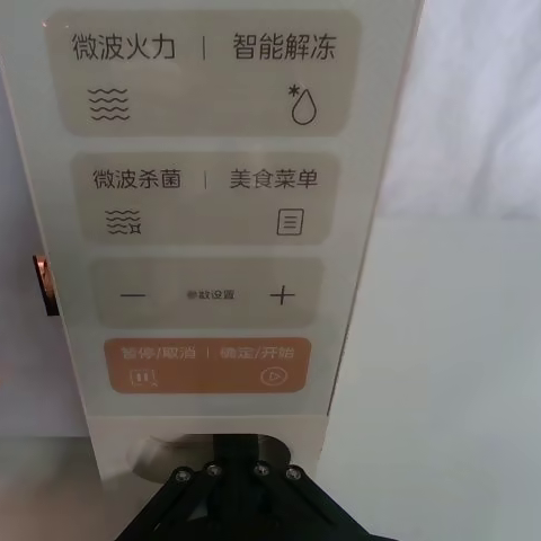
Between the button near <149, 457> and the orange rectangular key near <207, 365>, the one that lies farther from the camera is the button.
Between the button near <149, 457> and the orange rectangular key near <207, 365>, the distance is 5.1cm.
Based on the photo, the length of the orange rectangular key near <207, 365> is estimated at 5.9cm.
